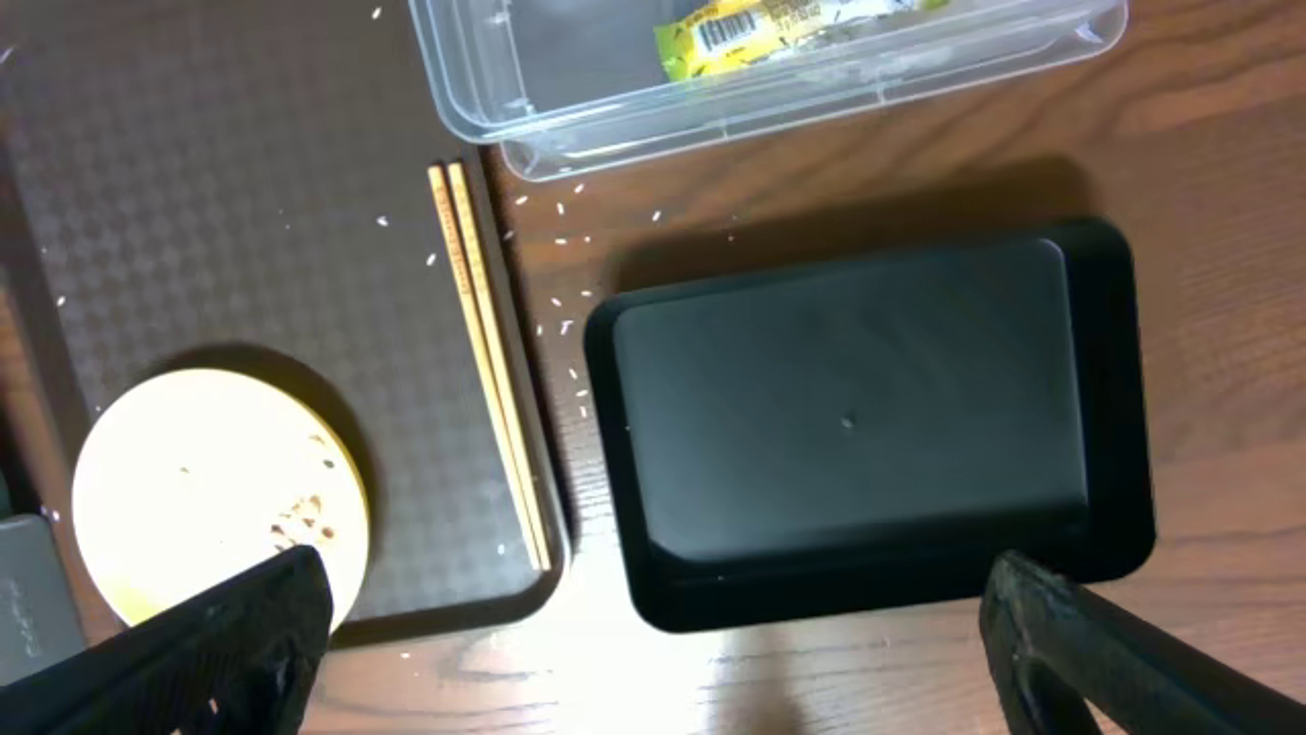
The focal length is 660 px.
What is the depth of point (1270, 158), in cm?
33.7
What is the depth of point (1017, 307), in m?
0.354
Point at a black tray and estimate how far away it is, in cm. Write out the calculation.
Position in the image: (872, 425)
Edge pixels: (610, 476), (1142, 393)
Span in the image = √((1142 − 610)² + (476 − 393)²) = 538 px
Physical span ≈ 27.6 cm
Distance from the camera = focal length × physical span ÷ span in the image = 660 × 27.6 ÷ 538 = 33.9 cm
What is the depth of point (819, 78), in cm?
31.6
